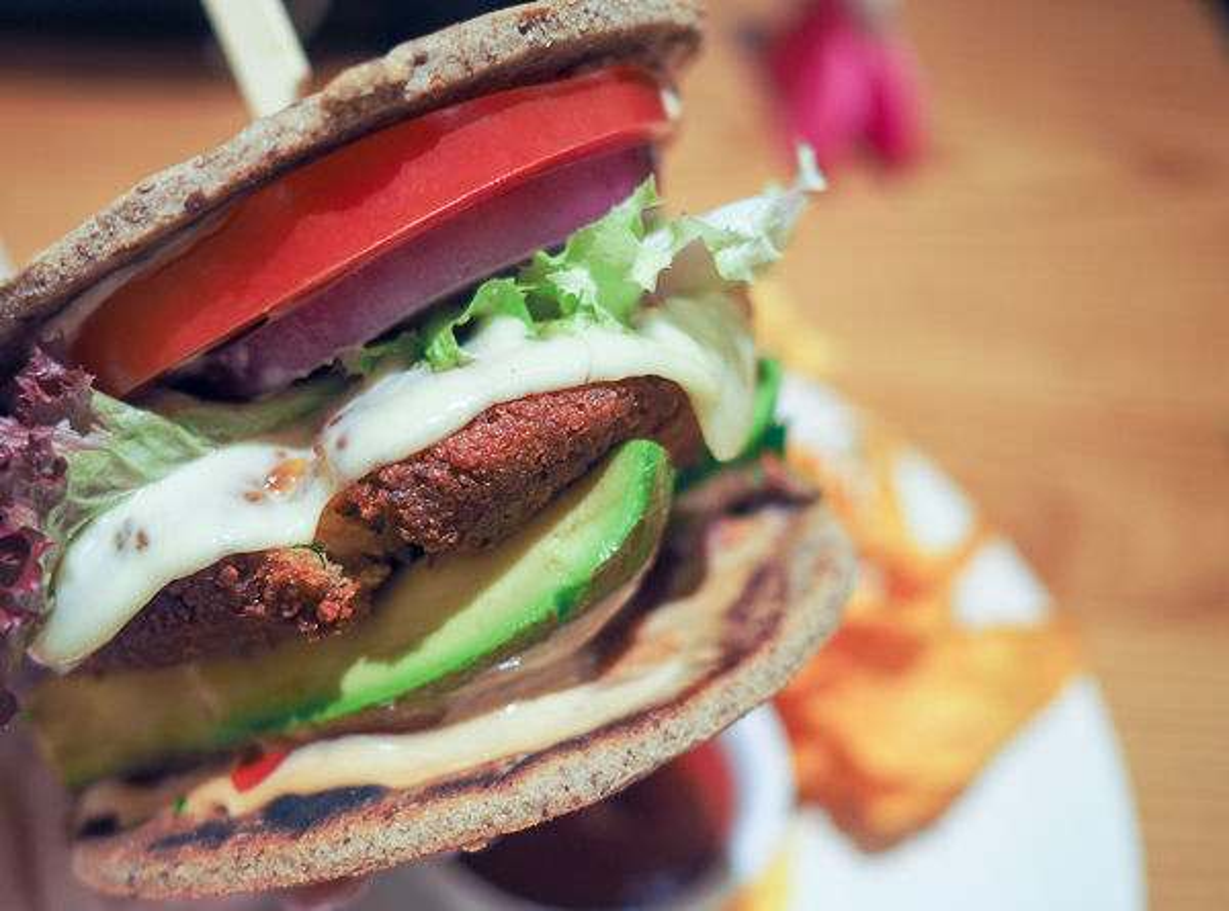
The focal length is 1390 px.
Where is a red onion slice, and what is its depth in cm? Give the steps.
Location: (422, 273)
Edge pixels: (193, 379), (652, 154)
Size in pixels = sqrt((652 - 193)^2 + (379 - 154)^2) = 511 px
Real size ≈ 6.2 cm
Distance = focal length * real size / size in pixels = 1390 * 6.2 / 511 = 16.9 cm
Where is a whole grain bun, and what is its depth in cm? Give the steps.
Location: (621, 729)
Edge pixels: (87, 883), (849, 576)
Size in pixels = sqrt((849 - 87)^2 + (883 - 576)^2) = 822 px
Real size ≈ 10.3 cm
Distance = focal length * real size / size in pixels = 1390 * 10.3 / 822 = 17.4 cm
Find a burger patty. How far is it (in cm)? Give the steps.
Location: (404, 518)
Edge pixels: (85, 666), (681, 389)
Size in pixels = sqrt((681 - 85)^2 + (666 - 389)^2) = 657 px
Real size ≈ 7.9 cm
Distance = focal length * real size / size in pixels = 1390 * 7.9 / 657 = 16.7 cm
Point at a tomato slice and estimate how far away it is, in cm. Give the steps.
Location: (353, 215)
Edge pixels: (70, 351), (648, 76)
Size in pixels = sqrt((648 - 70)^2 + (351 - 76)^2) = 640 px
Real size ≈ 7.3 cm
Distance = focal length * real size / size in pixels = 1390 * 7.3 / 640 = 15.9 cm
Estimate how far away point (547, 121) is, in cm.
16.4
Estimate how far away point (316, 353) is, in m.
0.17
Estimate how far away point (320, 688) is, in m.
0.18
